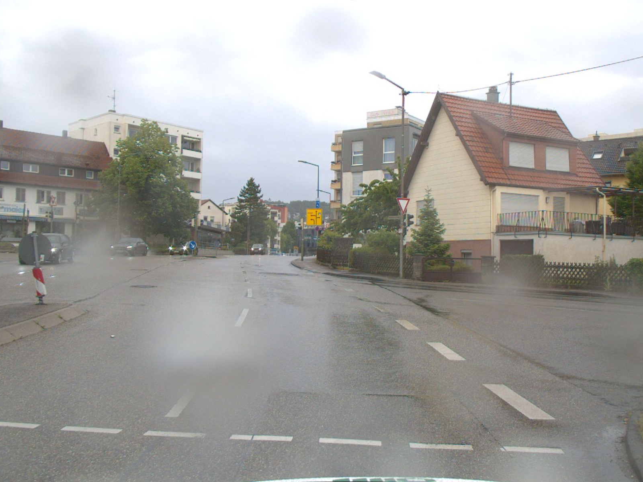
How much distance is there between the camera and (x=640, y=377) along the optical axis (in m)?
8.00

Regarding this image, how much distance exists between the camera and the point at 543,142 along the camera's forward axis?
107ft

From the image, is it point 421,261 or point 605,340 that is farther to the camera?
point 421,261

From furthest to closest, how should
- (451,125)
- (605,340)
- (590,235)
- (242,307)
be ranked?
(451,125) → (590,235) → (242,307) → (605,340)

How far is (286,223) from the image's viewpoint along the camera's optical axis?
199 ft

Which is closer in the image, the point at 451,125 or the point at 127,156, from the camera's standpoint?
the point at 451,125

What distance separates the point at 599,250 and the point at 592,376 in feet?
74.4

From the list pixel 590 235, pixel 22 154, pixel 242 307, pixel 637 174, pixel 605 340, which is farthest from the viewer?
pixel 22 154

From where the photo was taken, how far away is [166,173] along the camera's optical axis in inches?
2783

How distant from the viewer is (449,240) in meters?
33.3

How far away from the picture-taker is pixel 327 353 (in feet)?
29.6

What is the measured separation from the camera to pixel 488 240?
30498mm

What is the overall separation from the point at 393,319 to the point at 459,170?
20.8m

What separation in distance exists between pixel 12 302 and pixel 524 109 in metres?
30.3

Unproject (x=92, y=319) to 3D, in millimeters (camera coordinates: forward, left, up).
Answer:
(12346, 4276, -1389)

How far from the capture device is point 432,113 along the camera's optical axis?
34.1m

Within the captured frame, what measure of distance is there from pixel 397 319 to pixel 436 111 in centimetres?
2290

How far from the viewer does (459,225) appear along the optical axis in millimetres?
32526

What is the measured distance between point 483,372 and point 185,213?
222 feet

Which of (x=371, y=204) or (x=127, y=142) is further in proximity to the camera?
(x=127, y=142)

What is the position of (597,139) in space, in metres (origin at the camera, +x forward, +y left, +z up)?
(56.29, -24.43, 8.54)

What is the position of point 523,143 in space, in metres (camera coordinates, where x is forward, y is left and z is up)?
(32.04, -10.12, 4.65)

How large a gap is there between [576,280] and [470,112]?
40.2 feet
